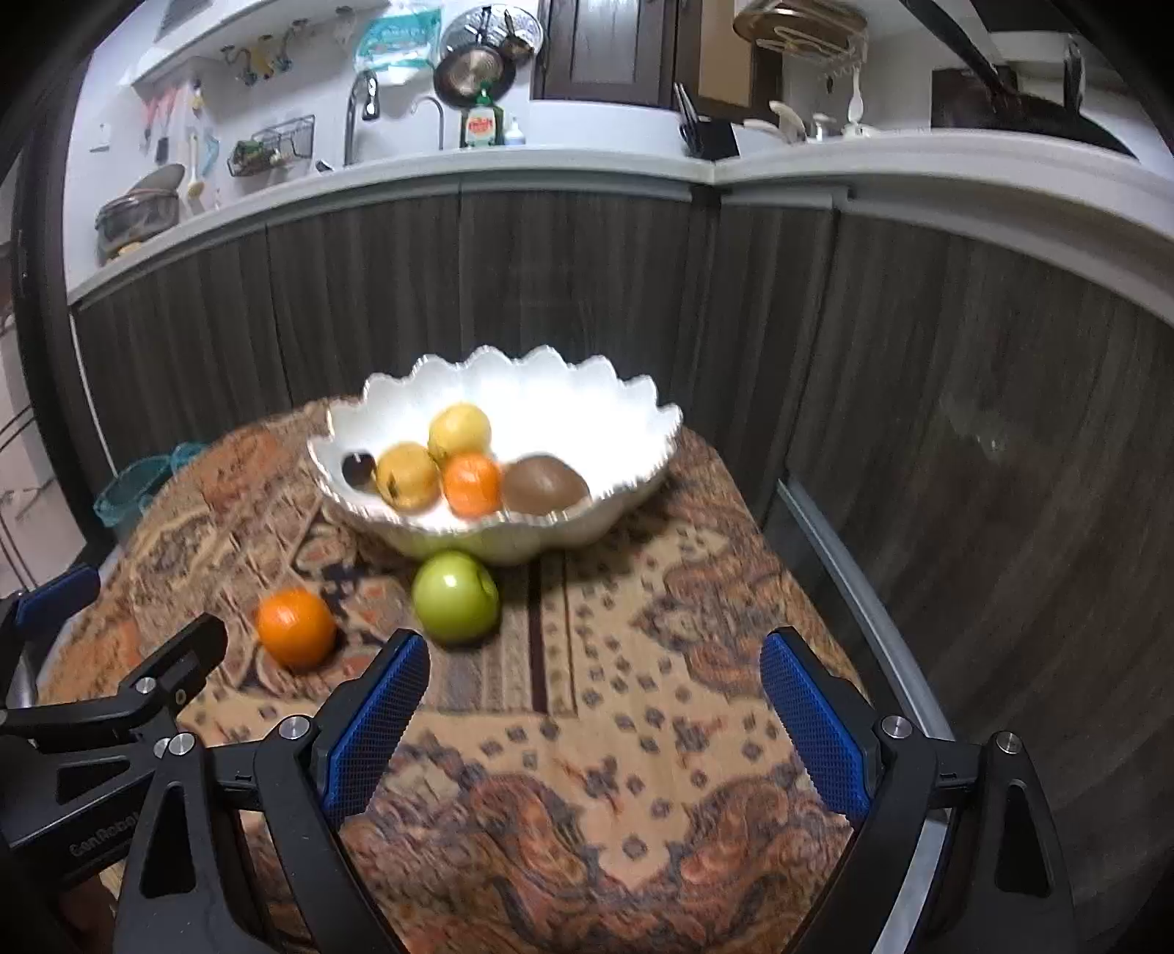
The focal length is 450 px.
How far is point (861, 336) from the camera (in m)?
0.348
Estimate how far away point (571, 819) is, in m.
0.163
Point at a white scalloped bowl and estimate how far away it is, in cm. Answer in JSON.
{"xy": [605, 425], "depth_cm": 40.2}
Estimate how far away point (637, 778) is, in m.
0.178
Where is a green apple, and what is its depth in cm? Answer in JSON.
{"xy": [454, 591], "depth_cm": 22.4}
